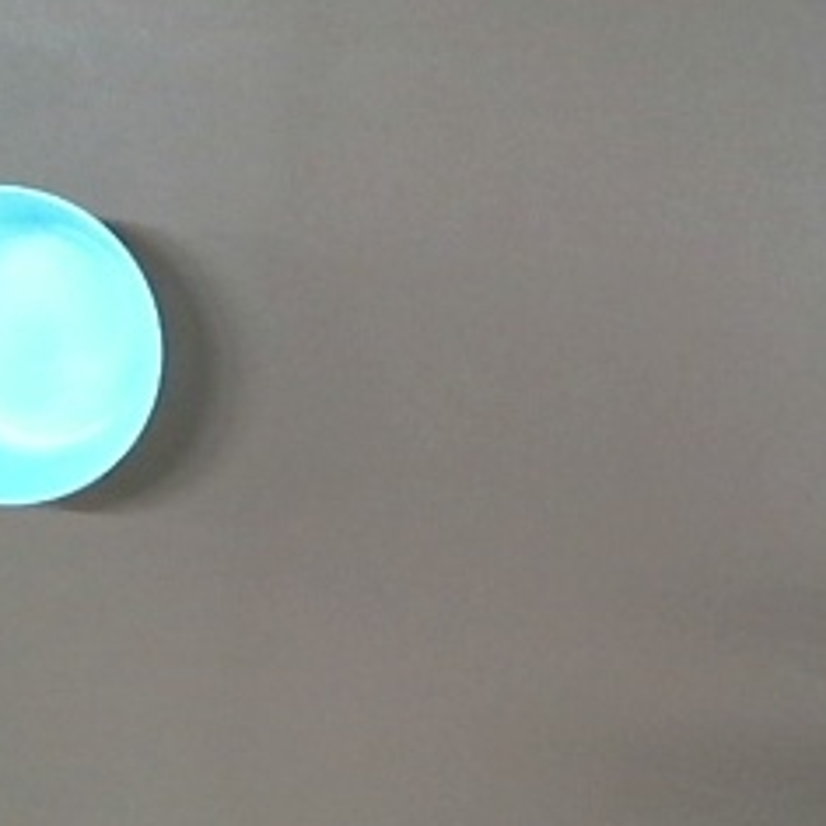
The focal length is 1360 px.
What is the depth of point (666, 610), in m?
0.559
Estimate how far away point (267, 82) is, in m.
0.531
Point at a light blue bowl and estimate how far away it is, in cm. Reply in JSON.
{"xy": [5, 348], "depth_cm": 54.3}
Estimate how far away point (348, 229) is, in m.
0.539
